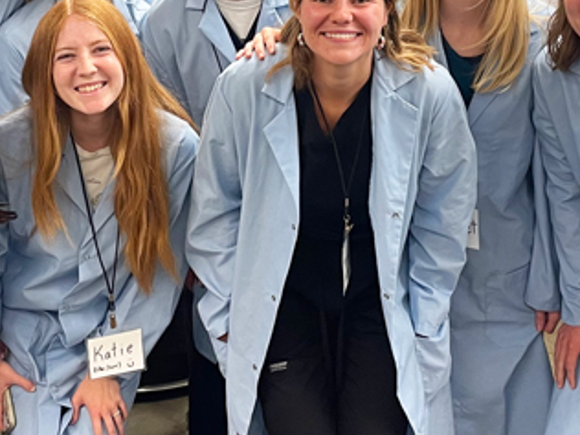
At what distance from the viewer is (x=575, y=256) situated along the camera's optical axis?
2276mm

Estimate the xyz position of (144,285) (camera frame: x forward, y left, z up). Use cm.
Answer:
(244, 31, -14)

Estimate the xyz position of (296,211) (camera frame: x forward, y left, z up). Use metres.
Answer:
(2.22, -0.01, 0.01)

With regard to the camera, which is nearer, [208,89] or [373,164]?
[373,164]

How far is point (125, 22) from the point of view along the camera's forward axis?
7.78 feet

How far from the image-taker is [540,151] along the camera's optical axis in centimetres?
231

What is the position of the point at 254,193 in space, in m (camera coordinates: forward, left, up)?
(2.26, 0.07, 0.05)

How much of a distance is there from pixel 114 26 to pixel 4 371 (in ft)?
2.52

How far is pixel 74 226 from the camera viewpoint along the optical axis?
7.88ft

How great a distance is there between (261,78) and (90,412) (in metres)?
0.78

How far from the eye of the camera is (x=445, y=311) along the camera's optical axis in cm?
231

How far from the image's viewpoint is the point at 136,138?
2354 millimetres

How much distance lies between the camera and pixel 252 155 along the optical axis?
7.39 feet

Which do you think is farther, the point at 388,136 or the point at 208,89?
the point at 208,89

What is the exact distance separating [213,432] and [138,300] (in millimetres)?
565

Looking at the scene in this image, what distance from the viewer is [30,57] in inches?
91.9

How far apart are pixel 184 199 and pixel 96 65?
1.22 feet

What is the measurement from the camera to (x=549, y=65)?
7.35 feet

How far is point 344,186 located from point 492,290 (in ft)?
1.30

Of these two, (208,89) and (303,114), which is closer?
(303,114)

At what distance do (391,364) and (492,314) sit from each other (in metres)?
0.25
